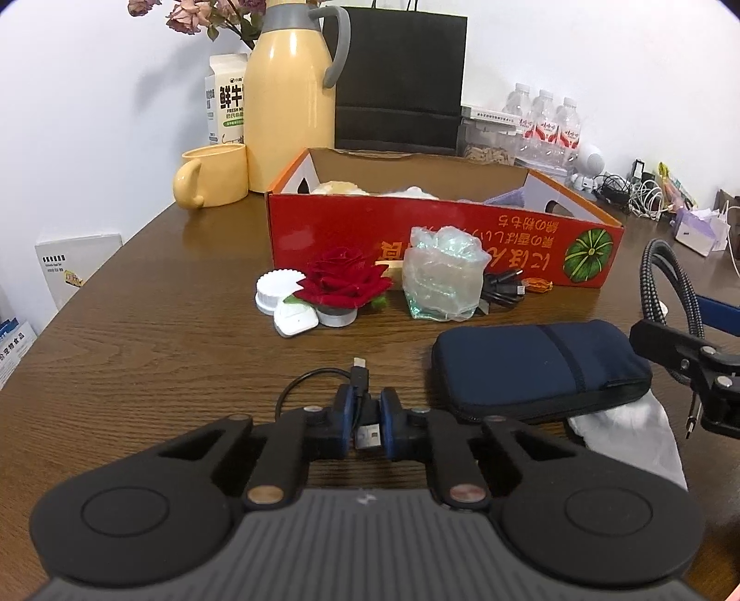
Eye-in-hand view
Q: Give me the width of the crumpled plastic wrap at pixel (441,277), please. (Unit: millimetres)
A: 56
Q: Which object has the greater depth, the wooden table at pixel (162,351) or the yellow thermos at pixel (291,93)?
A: yellow thermos
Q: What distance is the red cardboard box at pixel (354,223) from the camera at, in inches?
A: 10.0
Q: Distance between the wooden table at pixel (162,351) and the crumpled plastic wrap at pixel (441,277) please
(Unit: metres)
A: 0.191
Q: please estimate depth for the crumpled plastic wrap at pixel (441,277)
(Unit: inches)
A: 8.6
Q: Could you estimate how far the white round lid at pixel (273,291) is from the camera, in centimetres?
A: 23.1
